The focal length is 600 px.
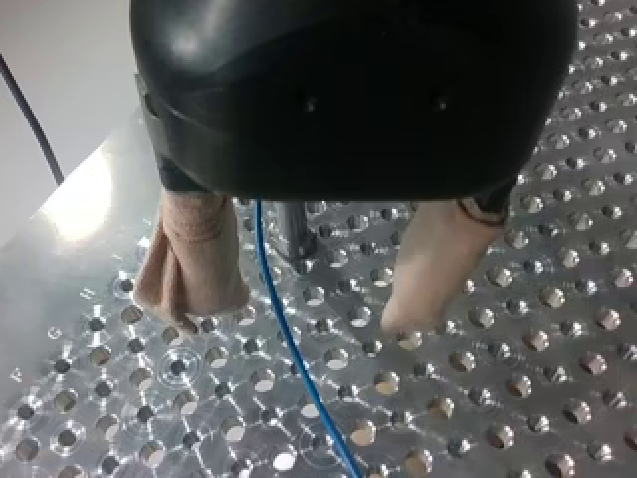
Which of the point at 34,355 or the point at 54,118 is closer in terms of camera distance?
the point at 34,355

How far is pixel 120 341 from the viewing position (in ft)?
0.752

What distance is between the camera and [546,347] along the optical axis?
0.728ft

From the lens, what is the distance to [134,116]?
30.2cm

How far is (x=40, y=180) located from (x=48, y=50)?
0.362 meters

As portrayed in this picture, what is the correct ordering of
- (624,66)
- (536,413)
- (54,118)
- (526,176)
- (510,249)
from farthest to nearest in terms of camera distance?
1. (54,118)
2. (624,66)
3. (526,176)
4. (510,249)
5. (536,413)

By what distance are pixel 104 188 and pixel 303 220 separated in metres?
0.100

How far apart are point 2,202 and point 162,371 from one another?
1114 millimetres

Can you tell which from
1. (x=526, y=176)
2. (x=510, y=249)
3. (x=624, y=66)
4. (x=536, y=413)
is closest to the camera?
(x=536, y=413)

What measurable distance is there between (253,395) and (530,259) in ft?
0.395

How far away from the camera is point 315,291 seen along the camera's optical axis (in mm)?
241

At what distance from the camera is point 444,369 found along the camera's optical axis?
0.715ft

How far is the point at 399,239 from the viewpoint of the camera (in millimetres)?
255

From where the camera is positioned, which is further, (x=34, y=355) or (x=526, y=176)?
(x=526, y=176)

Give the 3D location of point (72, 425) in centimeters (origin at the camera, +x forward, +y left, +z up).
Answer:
(21.0, 8.8, -6.6)

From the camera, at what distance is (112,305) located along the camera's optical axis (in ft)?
0.782

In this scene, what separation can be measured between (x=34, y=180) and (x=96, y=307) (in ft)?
3.557

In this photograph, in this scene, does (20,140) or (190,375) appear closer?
(190,375)

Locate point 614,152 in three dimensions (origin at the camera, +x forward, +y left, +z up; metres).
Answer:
(0.275, -0.129, 0.038)

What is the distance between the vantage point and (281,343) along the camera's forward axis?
0.226 meters

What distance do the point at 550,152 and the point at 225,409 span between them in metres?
0.179

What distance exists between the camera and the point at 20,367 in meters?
0.224

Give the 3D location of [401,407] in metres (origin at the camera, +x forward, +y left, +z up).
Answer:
(0.211, -0.029, -0.059)
